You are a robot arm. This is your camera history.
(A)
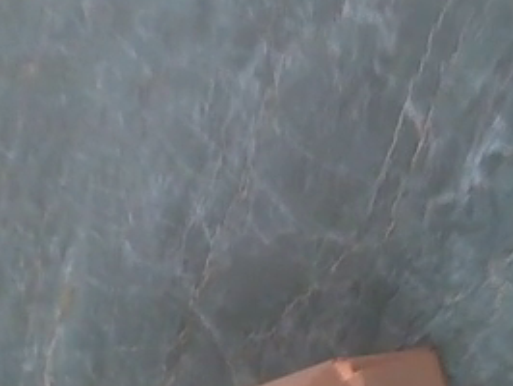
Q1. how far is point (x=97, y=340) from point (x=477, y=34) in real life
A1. 258 millimetres

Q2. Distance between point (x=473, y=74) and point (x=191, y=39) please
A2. 141 millimetres

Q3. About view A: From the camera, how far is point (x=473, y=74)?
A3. 224 millimetres

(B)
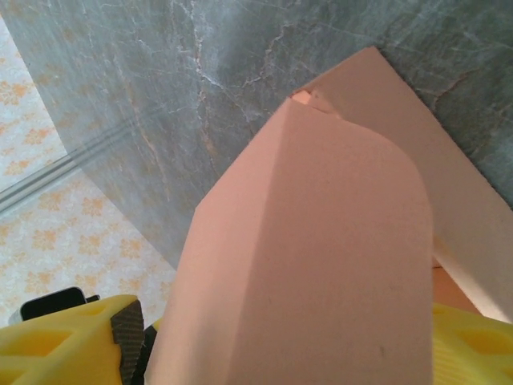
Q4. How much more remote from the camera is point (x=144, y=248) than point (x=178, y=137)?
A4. 510 millimetres

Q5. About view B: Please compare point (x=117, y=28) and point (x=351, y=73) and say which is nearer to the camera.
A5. point (x=351, y=73)

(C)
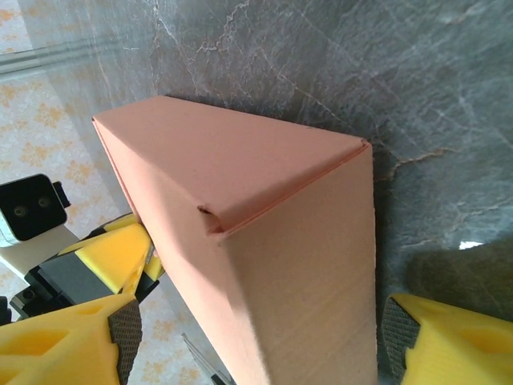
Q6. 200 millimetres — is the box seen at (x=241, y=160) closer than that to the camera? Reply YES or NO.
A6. YES

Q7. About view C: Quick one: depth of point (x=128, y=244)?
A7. 189 millimetres

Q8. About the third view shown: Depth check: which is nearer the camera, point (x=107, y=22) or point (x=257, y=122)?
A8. point (x=257, y=122)

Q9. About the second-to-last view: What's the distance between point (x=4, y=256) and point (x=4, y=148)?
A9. 247 millimetres

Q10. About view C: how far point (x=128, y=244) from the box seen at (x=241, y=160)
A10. 141 millimetres

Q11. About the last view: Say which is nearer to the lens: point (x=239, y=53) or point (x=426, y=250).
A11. point (x=426, y=250)

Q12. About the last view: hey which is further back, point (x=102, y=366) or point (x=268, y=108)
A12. point (x=268, y=108)

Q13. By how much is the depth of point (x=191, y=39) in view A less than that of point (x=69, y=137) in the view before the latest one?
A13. 262 millimetres

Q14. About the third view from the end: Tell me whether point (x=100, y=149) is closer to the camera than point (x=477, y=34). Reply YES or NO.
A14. NO

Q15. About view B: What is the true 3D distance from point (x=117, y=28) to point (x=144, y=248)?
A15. 640 millimetres

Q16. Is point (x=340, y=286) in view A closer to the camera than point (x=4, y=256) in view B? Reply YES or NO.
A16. YES

